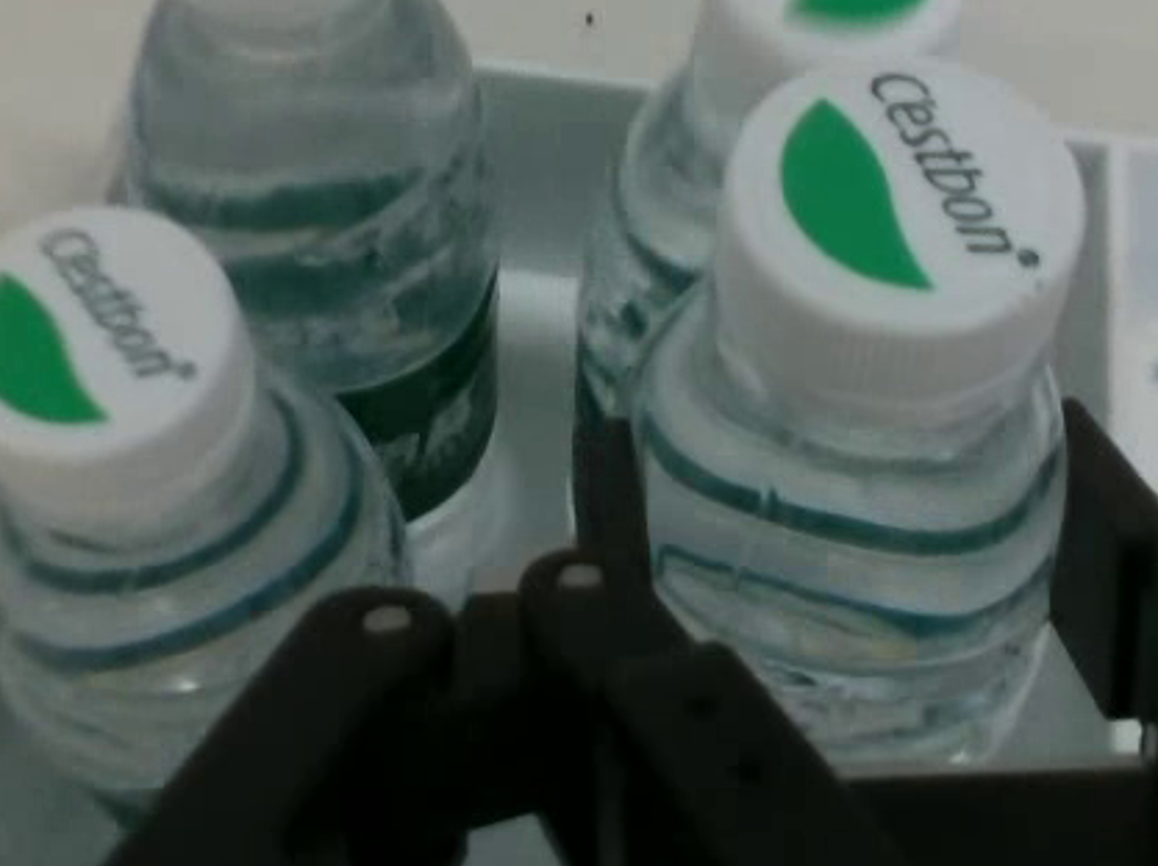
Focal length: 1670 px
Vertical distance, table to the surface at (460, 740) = 20.8 centimeters
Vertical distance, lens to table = 34.7 centimeters
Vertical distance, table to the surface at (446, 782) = 20.5 centimeters
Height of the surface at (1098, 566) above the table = 18.7 centimeters
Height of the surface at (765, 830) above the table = 24.3 centimeters
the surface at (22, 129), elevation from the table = 0.0 centimeters
